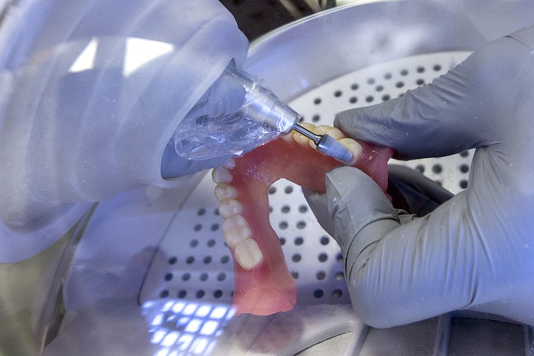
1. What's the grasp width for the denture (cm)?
~6.2 centimeters
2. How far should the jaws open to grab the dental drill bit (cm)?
~0.6 centimeters
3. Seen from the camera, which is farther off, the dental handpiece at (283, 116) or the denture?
the denture
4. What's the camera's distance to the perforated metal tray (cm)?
~27.2 centimeters
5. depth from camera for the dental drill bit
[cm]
~21.7 centimeters
